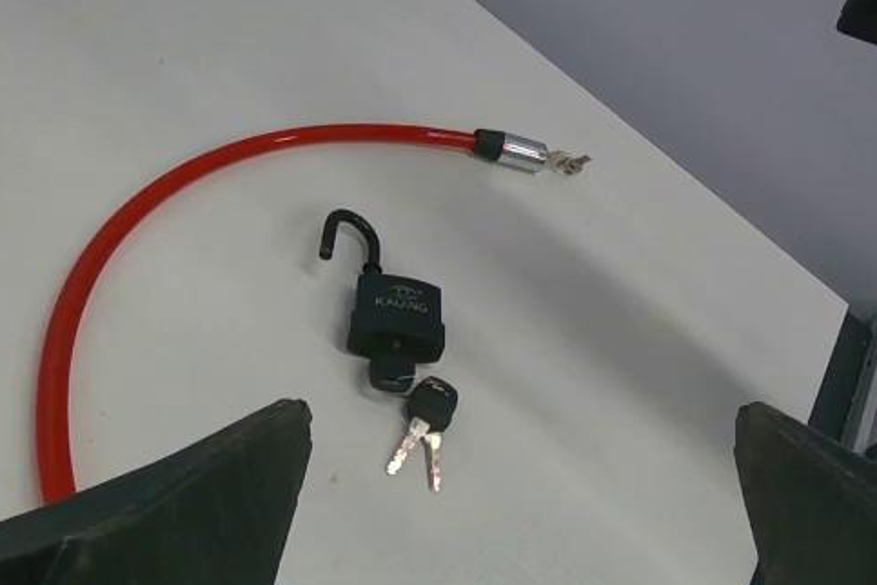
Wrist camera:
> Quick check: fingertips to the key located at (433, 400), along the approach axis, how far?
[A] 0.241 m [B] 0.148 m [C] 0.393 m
[B]
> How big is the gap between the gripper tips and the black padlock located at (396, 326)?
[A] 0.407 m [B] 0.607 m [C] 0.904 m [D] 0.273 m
[D]
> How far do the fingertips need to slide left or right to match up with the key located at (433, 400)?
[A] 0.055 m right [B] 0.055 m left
[B]
